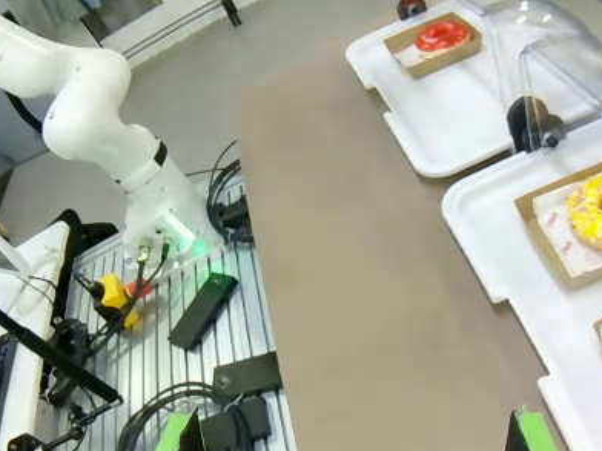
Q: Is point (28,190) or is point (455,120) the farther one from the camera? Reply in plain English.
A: That's point (28,190).
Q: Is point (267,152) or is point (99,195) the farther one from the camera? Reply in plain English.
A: That's point (99,195).
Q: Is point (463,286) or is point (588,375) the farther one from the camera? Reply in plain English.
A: That's point (463,286).
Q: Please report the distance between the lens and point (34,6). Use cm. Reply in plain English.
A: Roughly 370.2 cm.
